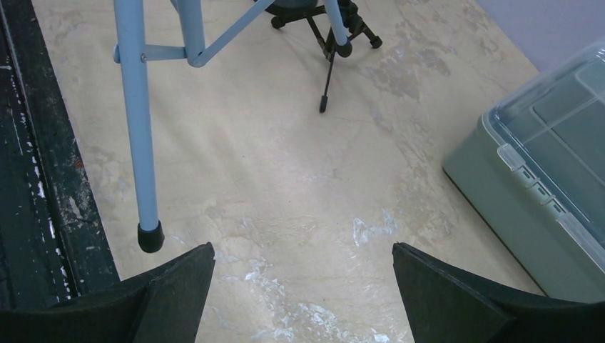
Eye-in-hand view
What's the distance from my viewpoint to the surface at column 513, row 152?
11.9 inches
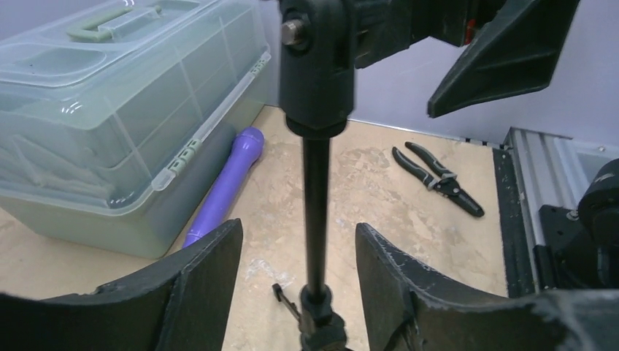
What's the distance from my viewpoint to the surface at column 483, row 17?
9.5 inches
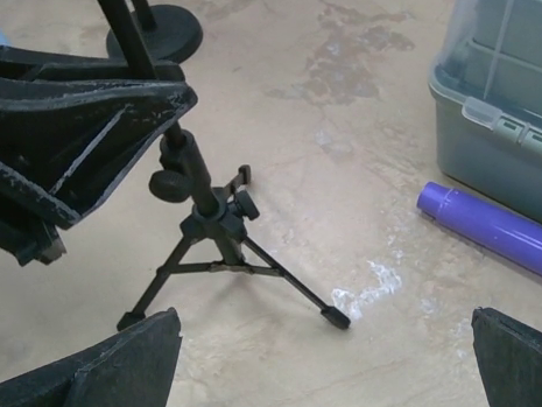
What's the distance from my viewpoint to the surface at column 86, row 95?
8.5 inches
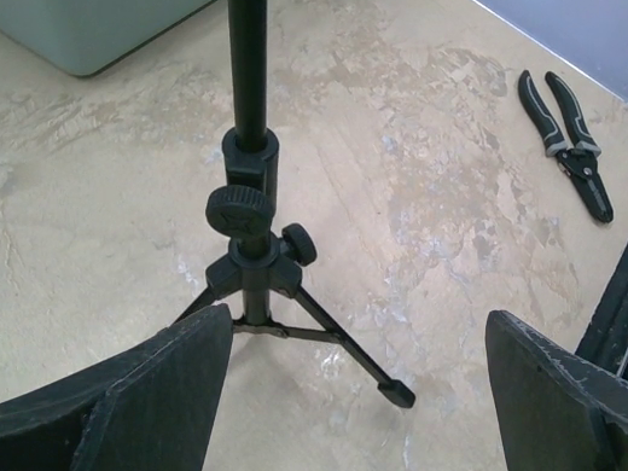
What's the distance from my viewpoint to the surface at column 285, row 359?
12.4 inches
